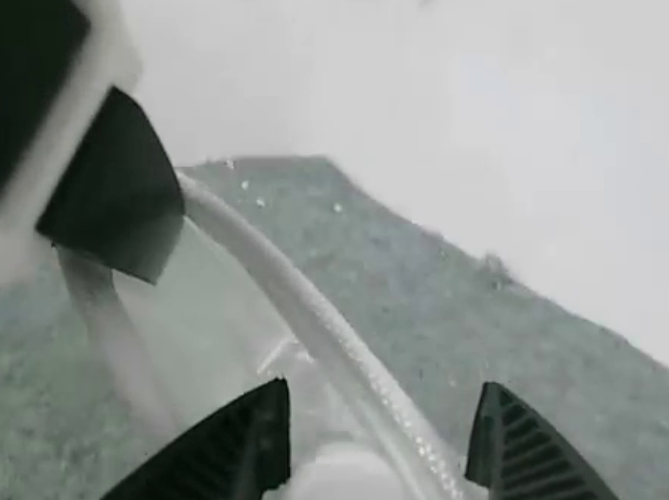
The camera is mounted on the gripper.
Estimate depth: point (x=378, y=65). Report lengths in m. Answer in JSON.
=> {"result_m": 0.594}
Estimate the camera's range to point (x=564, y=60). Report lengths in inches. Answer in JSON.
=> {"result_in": 18.0}
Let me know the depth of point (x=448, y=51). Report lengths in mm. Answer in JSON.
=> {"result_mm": 534}
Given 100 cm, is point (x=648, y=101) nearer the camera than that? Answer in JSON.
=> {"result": true}
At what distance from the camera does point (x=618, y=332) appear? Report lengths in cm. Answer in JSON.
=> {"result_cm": 43.5}
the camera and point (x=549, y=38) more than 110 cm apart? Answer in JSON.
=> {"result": false}
